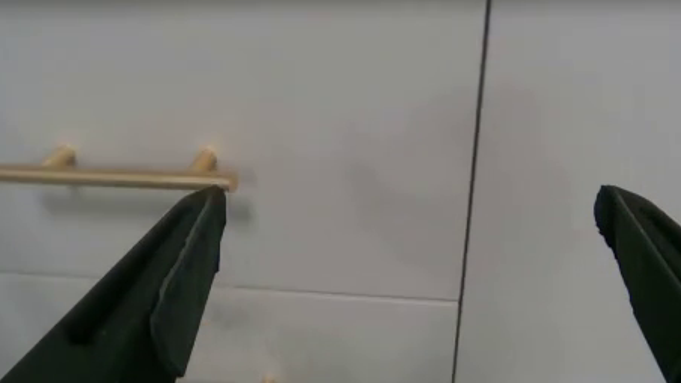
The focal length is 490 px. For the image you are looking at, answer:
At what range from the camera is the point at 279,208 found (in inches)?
13.19

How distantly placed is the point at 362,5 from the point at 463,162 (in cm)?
11.0

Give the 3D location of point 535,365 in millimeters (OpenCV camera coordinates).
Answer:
(170, 152, 415)

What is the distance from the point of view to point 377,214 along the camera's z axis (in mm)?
330

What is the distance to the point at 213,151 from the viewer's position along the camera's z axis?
0.311 m

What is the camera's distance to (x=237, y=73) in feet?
0.913

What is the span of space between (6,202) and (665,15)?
41.5 cm

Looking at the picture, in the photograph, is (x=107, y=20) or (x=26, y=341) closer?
(x=107, y=20)

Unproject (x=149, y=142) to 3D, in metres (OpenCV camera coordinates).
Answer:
(-0.116, -0.030, 0.313)

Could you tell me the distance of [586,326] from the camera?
0.377m

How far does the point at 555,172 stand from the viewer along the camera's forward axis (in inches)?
11.62

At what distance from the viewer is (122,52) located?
27.8 centimetres

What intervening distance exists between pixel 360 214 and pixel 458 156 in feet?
0.253

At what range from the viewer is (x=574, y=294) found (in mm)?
357

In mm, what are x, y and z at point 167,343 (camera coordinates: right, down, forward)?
(-30, 27, 88)

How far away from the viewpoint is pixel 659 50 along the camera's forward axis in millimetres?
242

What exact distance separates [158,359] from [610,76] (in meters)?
0.257

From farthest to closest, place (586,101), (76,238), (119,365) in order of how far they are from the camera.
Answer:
(76,238) → (586,101) → (119,365)

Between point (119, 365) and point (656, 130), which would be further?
point (656, 130)

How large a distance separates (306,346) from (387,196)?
17.3 centimetres

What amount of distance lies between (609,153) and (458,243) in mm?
111

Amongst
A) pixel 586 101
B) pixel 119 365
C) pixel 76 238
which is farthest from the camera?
pixel 76 238

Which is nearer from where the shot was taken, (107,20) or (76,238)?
(107,20)
